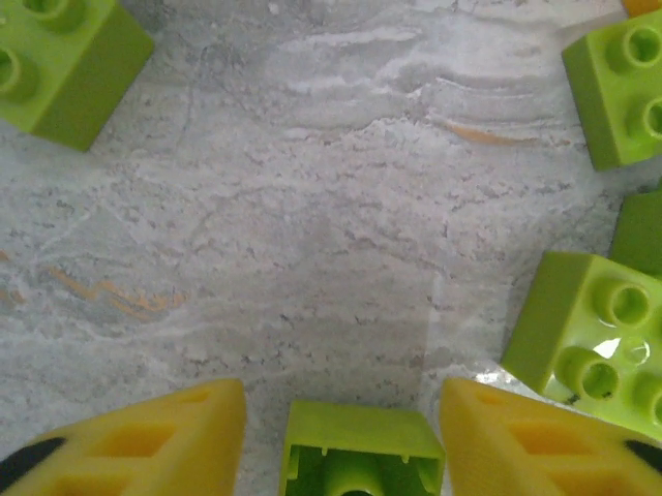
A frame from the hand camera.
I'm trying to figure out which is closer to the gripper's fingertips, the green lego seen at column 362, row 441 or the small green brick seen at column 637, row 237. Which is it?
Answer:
the green lego
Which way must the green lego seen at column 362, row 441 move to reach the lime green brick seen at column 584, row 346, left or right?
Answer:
right
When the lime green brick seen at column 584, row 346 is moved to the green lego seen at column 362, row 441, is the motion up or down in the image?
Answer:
down
